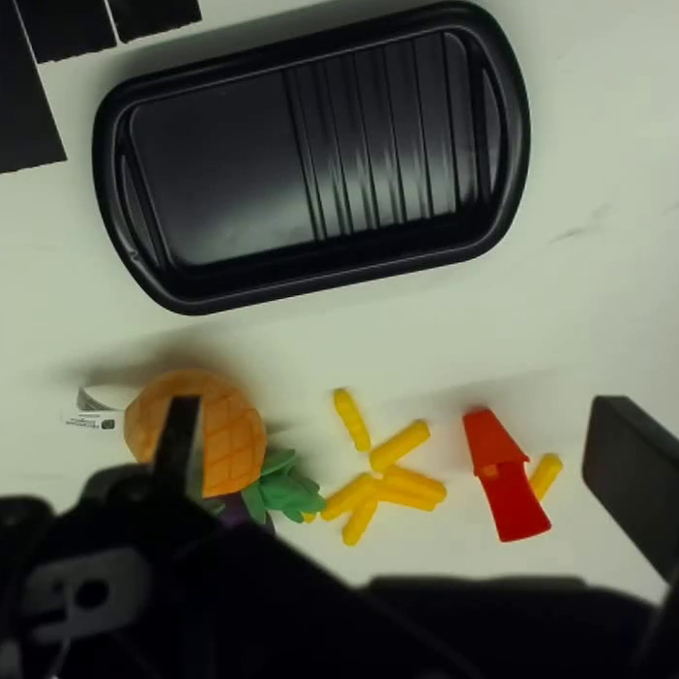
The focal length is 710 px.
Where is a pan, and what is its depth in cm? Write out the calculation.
Location: (224, 165)
Opposite edges: (103, 216), (528, 113)
Size in the image = √((528 - 103)² + (216 - 113)²) = 437 px
Physical size ≈ 25.7 cm
Depth = focal length · physical size / size in the image = 710 · 25.7 / 437 = 41.8 cm
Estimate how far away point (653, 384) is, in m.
0.525
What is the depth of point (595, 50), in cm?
41.5
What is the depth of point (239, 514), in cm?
55.1
